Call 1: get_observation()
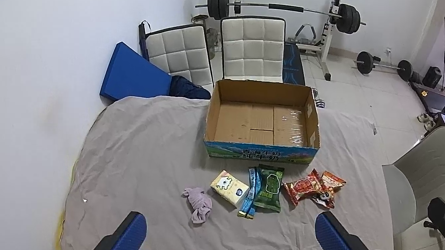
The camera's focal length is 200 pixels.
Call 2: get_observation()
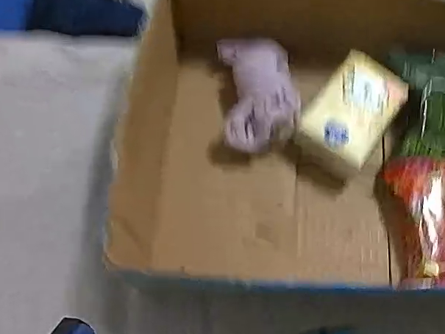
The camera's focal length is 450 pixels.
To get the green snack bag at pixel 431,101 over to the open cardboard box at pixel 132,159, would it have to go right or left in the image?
Left.

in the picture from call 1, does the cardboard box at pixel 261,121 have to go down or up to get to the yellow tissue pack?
Down.

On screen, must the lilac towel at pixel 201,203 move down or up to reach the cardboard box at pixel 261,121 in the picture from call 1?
Up.

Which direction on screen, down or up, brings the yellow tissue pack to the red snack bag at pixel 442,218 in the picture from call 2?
Down.

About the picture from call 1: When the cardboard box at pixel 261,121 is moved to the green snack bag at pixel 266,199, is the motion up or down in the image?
Down.

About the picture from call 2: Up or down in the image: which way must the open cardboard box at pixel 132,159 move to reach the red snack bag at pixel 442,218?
Down.

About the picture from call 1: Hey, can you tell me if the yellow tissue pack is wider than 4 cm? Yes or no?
Yes.

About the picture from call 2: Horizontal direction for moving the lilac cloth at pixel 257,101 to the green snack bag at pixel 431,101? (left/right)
Right.

